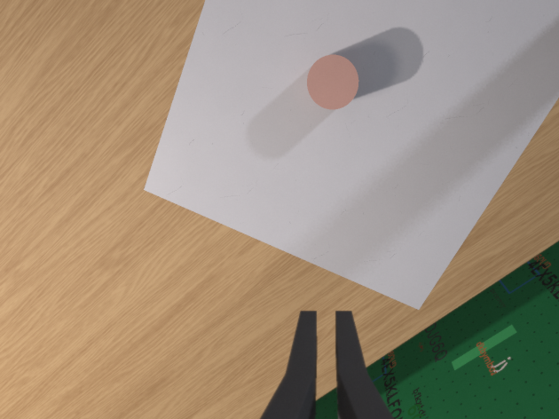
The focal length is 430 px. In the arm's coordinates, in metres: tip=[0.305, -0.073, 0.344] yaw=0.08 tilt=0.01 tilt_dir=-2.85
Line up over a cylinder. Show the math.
Cylinder: pixel (333, 82)
Spot straight below the gripper: (329, 138)
Error right in the picture ≈ 0.003 m
Error up in the picture ≈ 0.053 m
Picture right, in the arm's axes = (cos(yaw), sin(yaw)) = (cos(0.08), sin(0.08)) = (0.997, 0.080)
Picture up, in the arm's axes = (-sin(yaw), cos(yaw)) = (-0.080, 0.997)
Move = error right * picture right + error up * picture up = 0.003 * (0.997, 0.080) + 0.053 * (-0.080, 0.997) = (-0.001, 0.053) m
New position = tip + move = (0.305, -0.073) + (-0.001, 0.053) = (0.304, -0.020) m
Length of the move = sqrt((-0.001)^2 + 0.053^2) = 0.053 m
Lined up before moving (within 0.02 m)? 0.053 >= 0.02, so no
